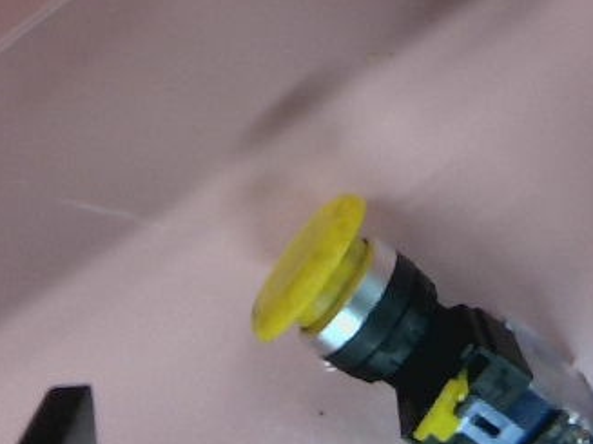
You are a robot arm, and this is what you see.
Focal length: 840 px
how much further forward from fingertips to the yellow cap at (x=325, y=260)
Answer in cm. 1.8 cm.
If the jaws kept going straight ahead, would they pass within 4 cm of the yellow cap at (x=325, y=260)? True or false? True.
